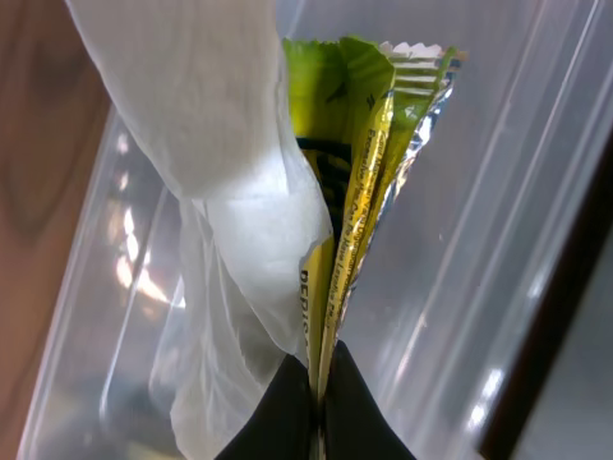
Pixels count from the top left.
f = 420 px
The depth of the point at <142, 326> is 24.2 centimeters.
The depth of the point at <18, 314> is 26.1 centimeters.
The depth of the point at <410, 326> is 20.9 centimeters.
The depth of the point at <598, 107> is 18.8 centimeters.
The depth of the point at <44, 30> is 24.8 centimeters.
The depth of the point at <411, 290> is 20.8 centimeters.
